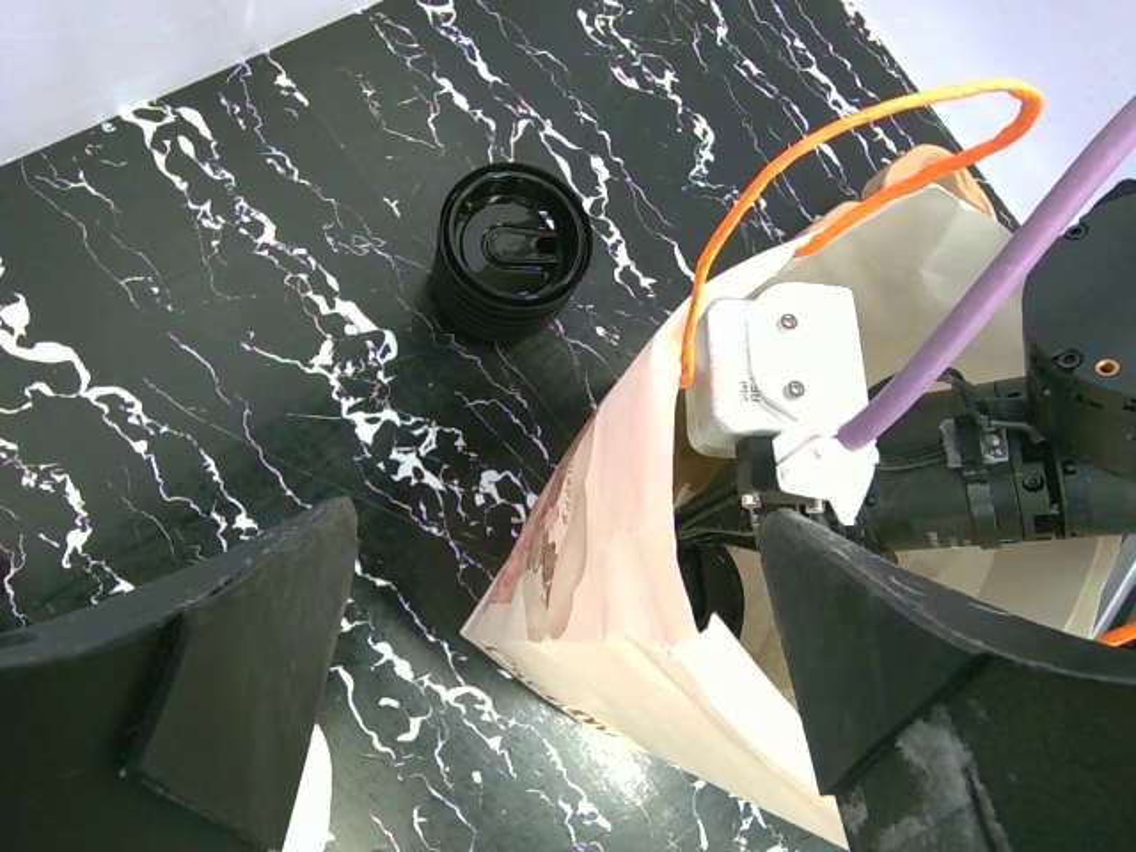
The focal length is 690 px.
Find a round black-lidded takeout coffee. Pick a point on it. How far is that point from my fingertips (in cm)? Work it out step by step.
Where the fingertips would meet: pixel (561, 522), depth ~ 14.9 cm
Round black-lidded takeout coffee: pixel (515, 231), depth ~ 41.6 cm
Ahead = object depth - fingertip depth = 41.6 - 14.9 = 26.7 cm
Right of the fingertips ~ -3.1 cm
Down from the fingertips ~ -14.0 cm
Straight-line distance = sqrt(ahead**2 + right**2 + down**2) = sqrt(26.7**2 + (-3.1)**2 + (-14.0)**2) = 30.3 cm
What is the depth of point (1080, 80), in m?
0.609
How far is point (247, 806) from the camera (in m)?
0.098
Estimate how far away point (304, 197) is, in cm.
44.2
